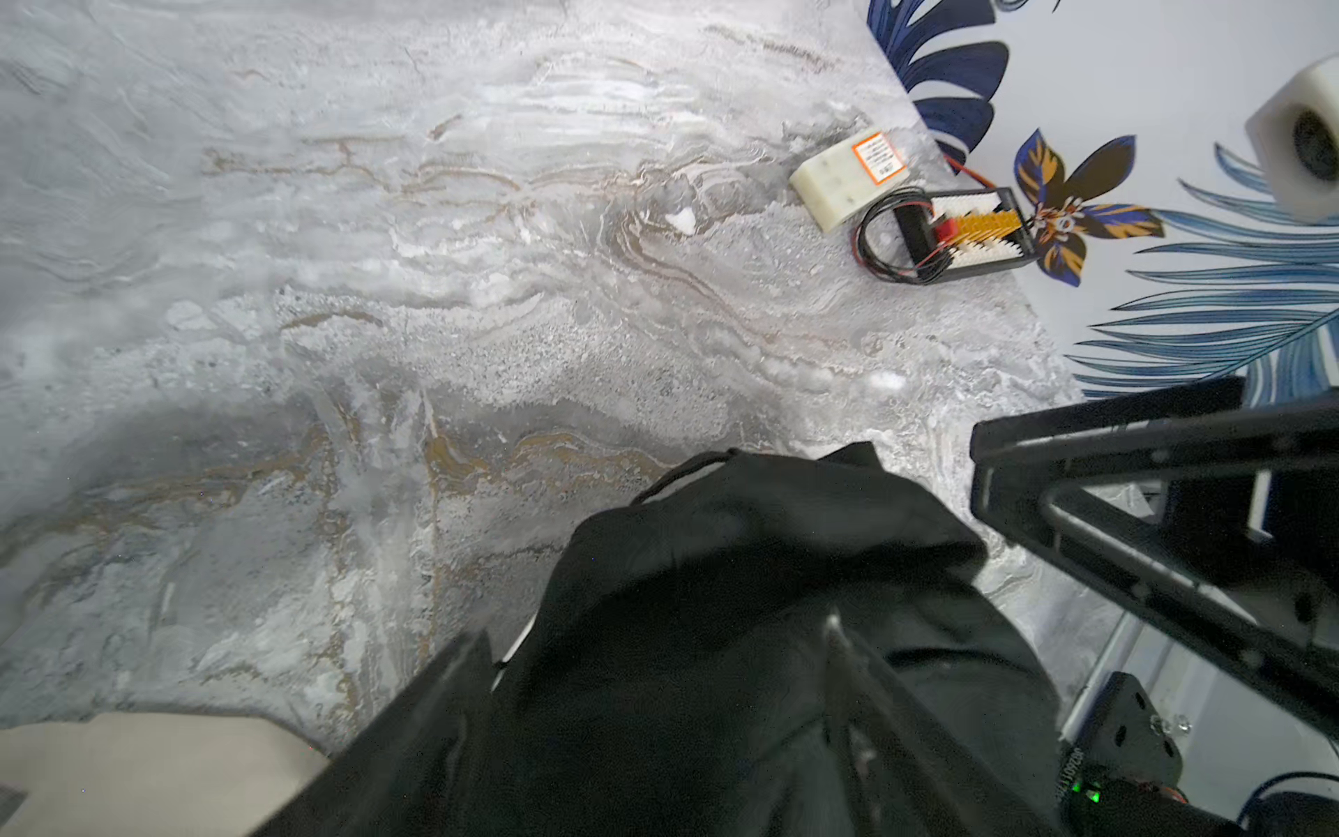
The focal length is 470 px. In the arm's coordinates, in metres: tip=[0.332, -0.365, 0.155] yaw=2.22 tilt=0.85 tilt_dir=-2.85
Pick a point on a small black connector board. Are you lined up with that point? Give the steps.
Small black connector board: at (971, 232)
Spot straight below the gripper: (549, 604)
Gap right in the image ≈ 0.311 m
Gap up in the image ≈ 0.249 m
Image right, in the arm's axes = (cos(yaw), sin(yaw)) = (cos(2.22), sin(2.22)) = (-0.605, 0.797)
Image up, in the arm's axes = (-sin(yaw), cos(yaw)) = (-0.797, -0.605)
Move = gap right × image right + gap up × image up = 0.311 × (-0.605, 0.797) + 0.249 × (-0.797, -0.605) = (-0.387, 0.097) m
Target = tip + move = (0.332, -0.365) + (-0.387, 0.097) = (-0.055, -0.268) m
Distance to move = √((-0.387)² + 0.097²) = 0.399 m
Lined up (within 0.02 m)? 0.399 ≥ 0.02, so no
